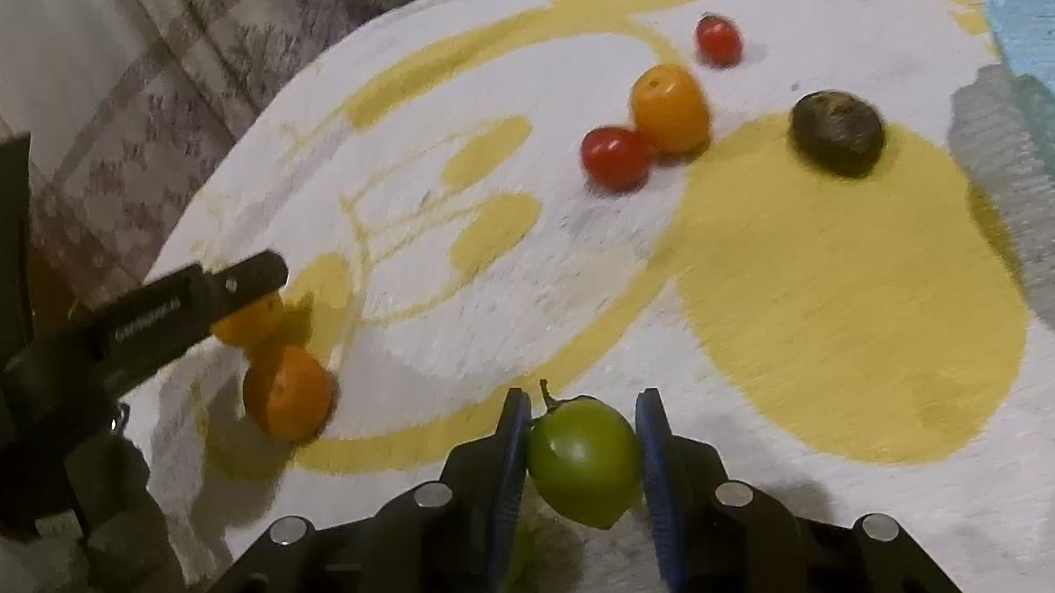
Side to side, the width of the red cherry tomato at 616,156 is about 2.9 cm.
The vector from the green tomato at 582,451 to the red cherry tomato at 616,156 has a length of 12.0 cm.
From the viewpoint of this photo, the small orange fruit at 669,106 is 18.0 cm away.
